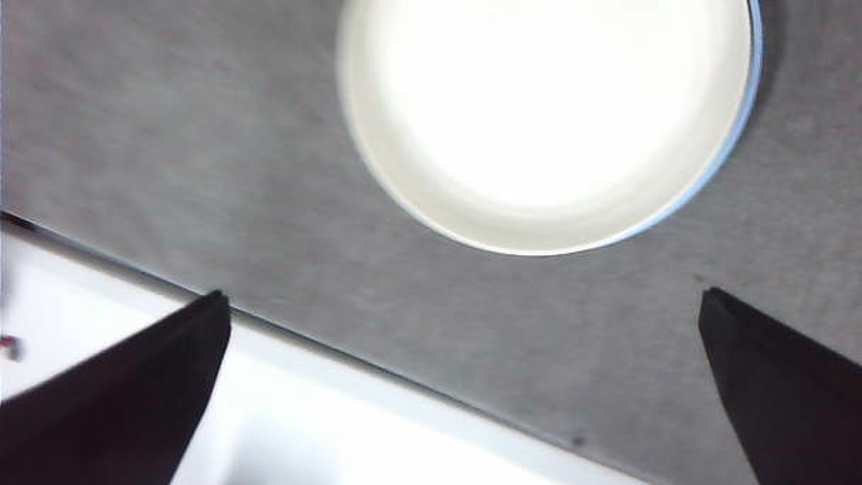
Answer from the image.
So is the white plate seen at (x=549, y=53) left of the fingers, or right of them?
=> right
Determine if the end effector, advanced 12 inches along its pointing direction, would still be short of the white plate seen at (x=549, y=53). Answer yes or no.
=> no
